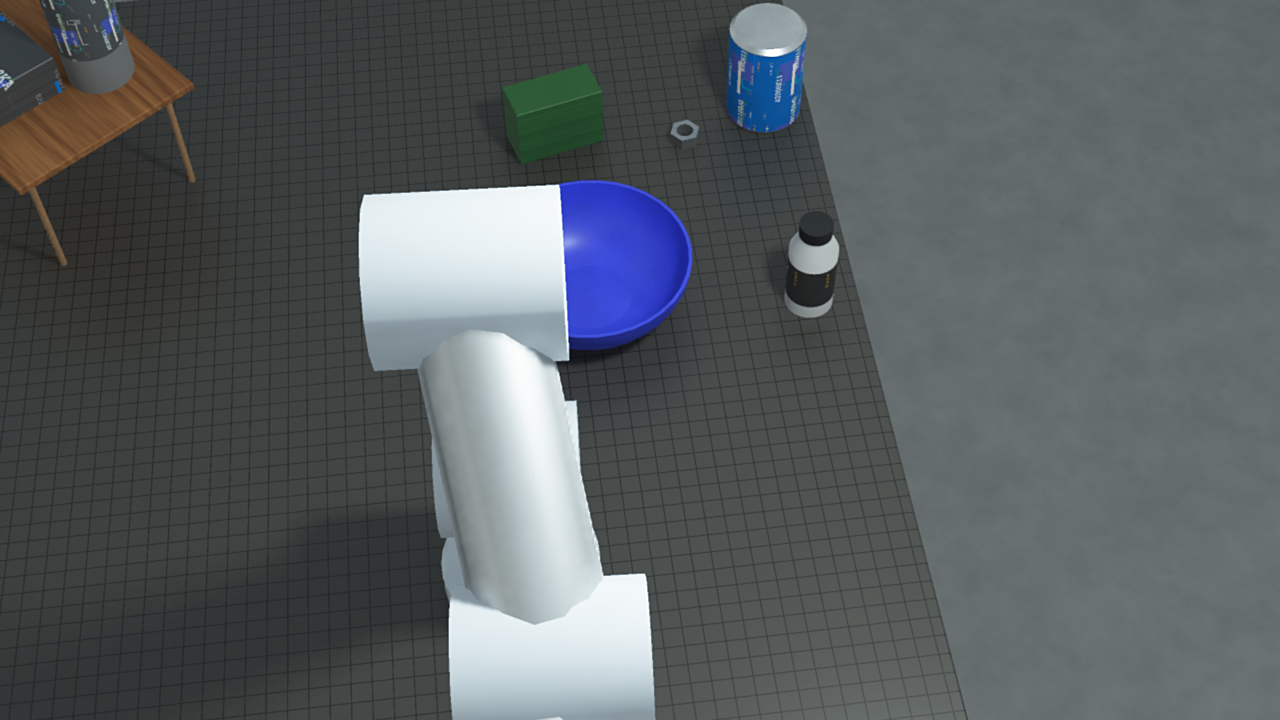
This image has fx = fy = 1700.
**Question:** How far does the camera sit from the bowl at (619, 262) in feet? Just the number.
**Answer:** 5.2

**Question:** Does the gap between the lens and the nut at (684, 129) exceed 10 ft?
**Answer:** No

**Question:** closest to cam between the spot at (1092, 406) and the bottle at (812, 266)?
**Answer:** bottle at (812, 266)

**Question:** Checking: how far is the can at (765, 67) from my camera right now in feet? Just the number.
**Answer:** 5.3

